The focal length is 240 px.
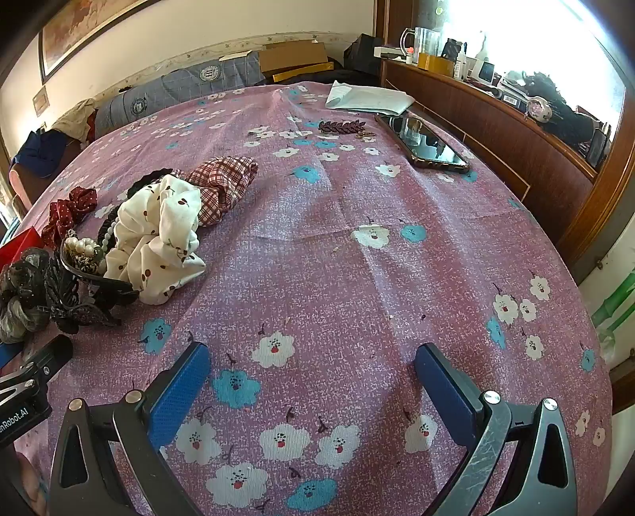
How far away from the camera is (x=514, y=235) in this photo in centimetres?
16.2

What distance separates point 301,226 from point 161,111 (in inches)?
23.87

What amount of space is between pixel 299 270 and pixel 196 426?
0.102 meters

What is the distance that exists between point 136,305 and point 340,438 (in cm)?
14.0

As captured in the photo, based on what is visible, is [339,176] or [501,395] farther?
[339,176]

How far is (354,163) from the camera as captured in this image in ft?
0.715

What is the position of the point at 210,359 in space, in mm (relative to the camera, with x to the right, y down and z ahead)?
(-51, 42, 107)

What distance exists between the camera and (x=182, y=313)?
0.408ft

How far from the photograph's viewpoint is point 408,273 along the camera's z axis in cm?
14.1

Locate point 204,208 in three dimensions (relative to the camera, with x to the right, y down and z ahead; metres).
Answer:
(-0.073, -0.044, 0.149)

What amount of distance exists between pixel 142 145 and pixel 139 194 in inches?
12.49

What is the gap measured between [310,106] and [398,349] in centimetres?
39.7

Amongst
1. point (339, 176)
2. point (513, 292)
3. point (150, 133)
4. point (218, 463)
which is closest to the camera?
point (218, 463)

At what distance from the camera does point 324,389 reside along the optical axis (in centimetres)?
10.2

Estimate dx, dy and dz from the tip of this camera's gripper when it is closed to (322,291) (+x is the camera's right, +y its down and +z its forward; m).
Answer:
(0.004, -0.027, 0.005)

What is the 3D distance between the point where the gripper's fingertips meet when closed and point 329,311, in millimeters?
18

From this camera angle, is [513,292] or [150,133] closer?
[513,292]

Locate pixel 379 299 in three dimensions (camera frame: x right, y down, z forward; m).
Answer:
(0.036, 0.014, 0.130)

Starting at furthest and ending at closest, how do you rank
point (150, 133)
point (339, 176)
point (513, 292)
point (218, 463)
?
point (150, 133), point (339, 176), point (513, 292), point (218, 463)

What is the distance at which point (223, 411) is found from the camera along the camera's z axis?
0.094 m

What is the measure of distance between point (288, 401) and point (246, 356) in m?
0.030

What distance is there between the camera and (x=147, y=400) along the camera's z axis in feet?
0.191

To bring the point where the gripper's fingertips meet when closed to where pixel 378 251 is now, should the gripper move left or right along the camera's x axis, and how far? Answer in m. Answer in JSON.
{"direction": "right", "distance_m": 0.040}

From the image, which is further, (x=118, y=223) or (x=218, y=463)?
(x=118, y=223)

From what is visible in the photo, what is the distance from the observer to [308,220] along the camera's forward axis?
6.60 inches

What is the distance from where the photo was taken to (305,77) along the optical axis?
898 mm

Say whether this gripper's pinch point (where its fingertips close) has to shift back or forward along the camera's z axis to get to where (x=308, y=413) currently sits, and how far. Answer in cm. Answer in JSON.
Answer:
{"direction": "back", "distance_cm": 3.4}
